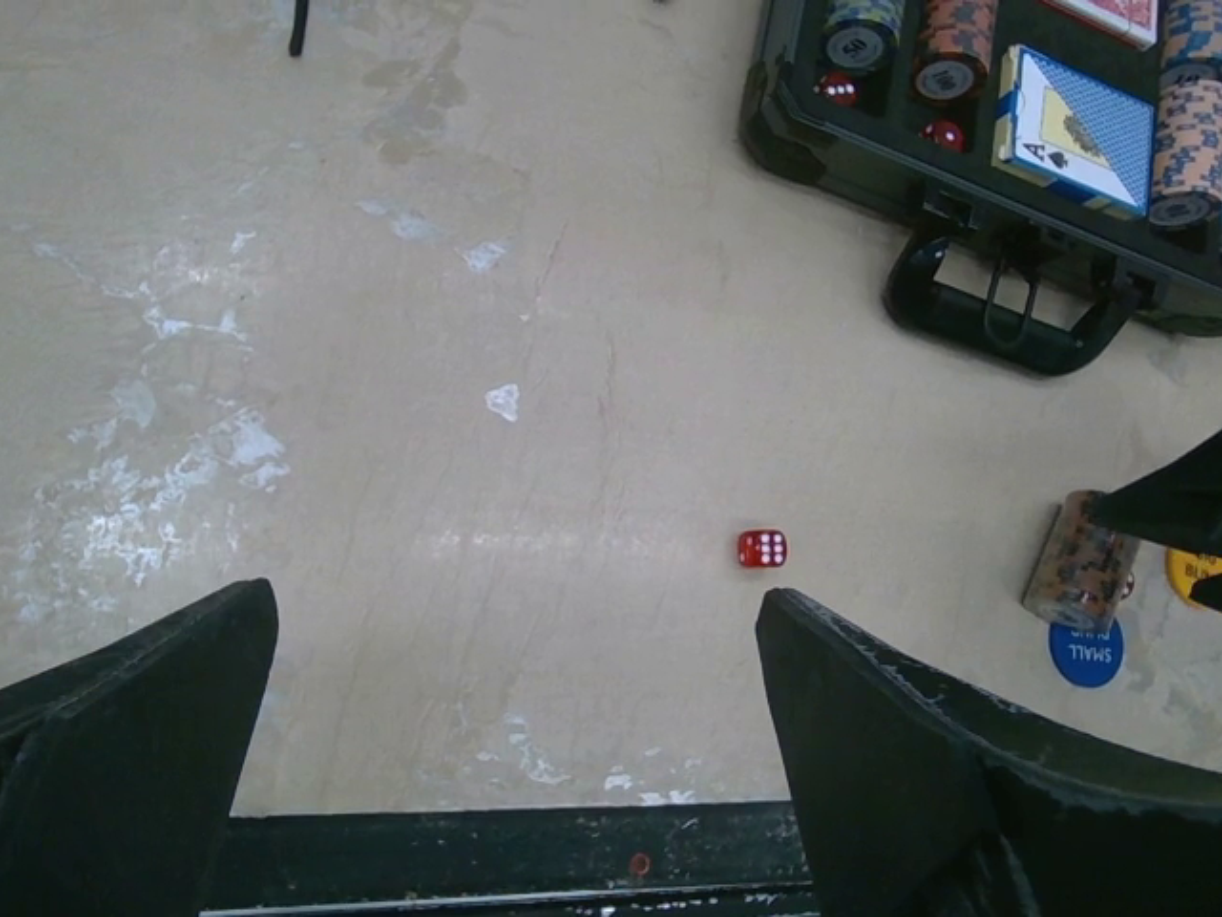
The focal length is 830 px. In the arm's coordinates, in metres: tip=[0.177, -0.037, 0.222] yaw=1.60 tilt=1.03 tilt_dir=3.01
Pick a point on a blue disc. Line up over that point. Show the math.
Blue disc: pixel (1089, 654)
Spot straight below the gripper: (399, 601)
Offset right in the picture ≈ 0.375 m
Offset up in the picture ≈ -0.025 m
Picture right, in the arm's axes = (cos(yaw), sin(yaw)) = (cos(1.60), sin(1.60)) = (-0.029, 1.000)
Picture up, in the arm's axes = (-sin(yaw), cos(yaw)) = (-1.000, -0.029)
Move = offset right × picture right + offset up × picture up = 0.375 × (-0.029, 1.000) + (-0.025) × (-1.000, -0.029) = (0.014, 0.376) m
Target = tip + move = (0.177, -0.037) + (0.014, 0.376) = (0.191, 0.339) m
Length of the move = √(0.014² + 0.376²) = 0.376 m
Lined up to begin with (within 0.02 m)? 0.376 ≥ 0.02, so no
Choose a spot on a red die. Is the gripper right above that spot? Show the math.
Red die: pixel (762, 545)
Spot straight below the gripper: (399, 601)
Offset right in the picture ≈ 0.168 m
Offset up in the picture ≈ 0.028 m
Picture right, in the arm's axes = (cos(yaw), sin(yaw)) = (cos(1.60), sin(1.60)) = (-0.029, 1.000)
Picture up, in the arm's axes = (-sin(yaw), cos(yaw)) = (-1.000, -0.029)
Move = offset right × picture right + offset up × picture up = 0.168 × (-0.029, 1.000) + 0.028 × (-1.000, -0.029) = (-0.033, 0.167) m
Target = tip + move = (0.177, -0.037) + (-0.033, 0.167) = (0.144, 0.130) m
Length of the move = √((-0.033)² + 0.167²) = 0.170 m
Lined up (within 0.02 m)? 0.170 ≥ 0.02, so no
